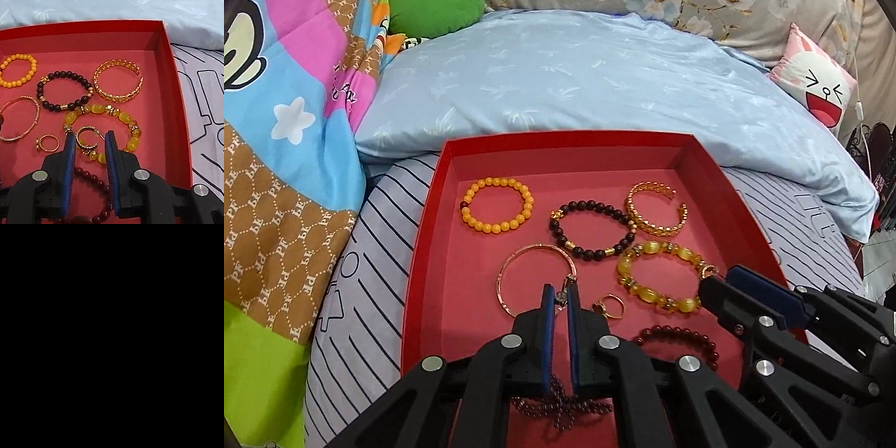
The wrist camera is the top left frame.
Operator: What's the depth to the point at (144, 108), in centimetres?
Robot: ~20.3 centimetres
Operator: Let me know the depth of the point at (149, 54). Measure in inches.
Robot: ~9.6 inches
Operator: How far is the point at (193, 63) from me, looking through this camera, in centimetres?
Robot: ~23.2 centimetres
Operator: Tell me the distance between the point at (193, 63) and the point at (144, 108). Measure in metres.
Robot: ~0.097 metres
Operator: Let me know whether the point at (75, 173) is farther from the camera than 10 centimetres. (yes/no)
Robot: Yes
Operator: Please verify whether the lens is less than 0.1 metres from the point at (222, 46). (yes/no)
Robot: No
